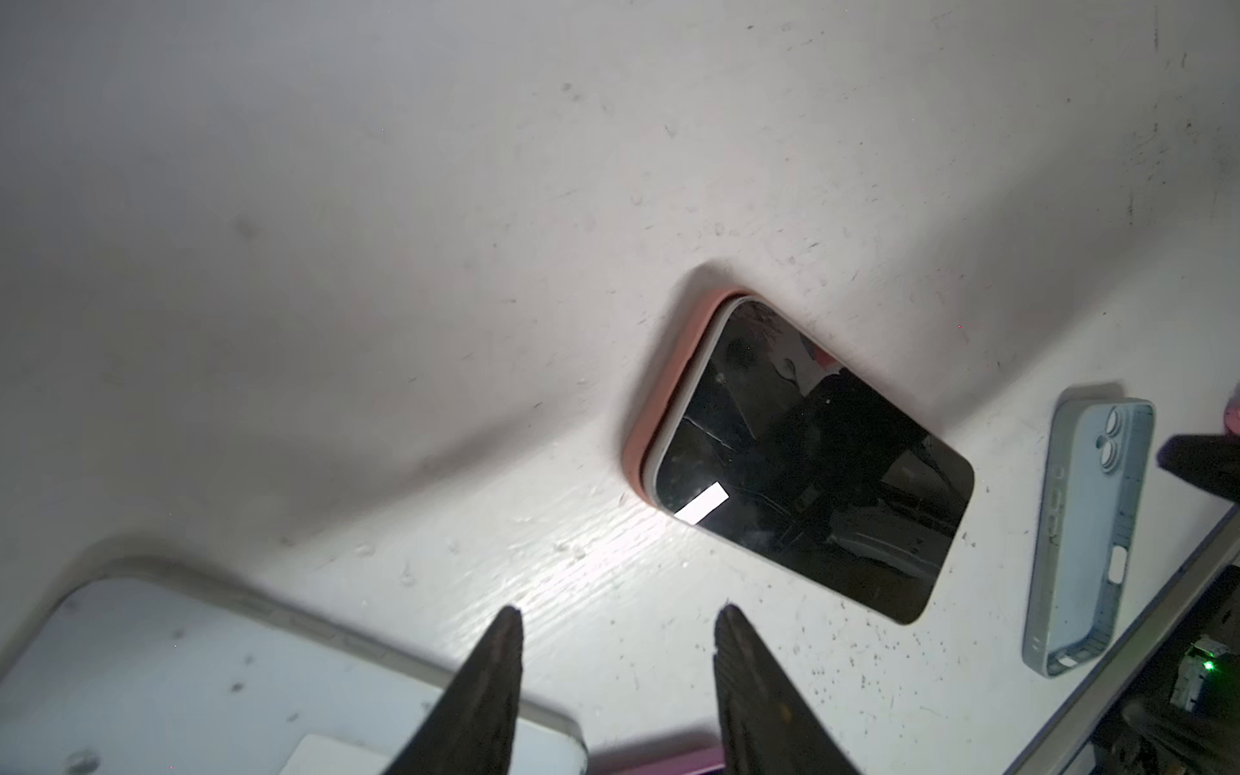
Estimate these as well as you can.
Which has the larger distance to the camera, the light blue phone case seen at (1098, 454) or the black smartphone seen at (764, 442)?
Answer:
The light blue phone case.
